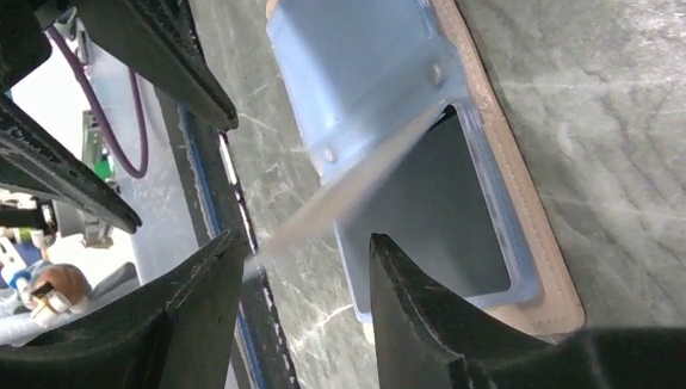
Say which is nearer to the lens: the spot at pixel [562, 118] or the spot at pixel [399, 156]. the spot at pixel [562, 118]
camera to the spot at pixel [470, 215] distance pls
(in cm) 15.5 cm
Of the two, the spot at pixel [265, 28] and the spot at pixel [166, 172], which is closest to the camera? the spot at pixel [265, 28]
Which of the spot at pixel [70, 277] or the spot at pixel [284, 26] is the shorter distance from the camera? the spot at pixel [284, 26]
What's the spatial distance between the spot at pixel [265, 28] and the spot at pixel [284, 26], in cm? 3.6 cm
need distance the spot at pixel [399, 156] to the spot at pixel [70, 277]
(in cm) 110.8 cm
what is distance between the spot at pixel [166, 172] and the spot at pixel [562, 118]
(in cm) 41.6 cm
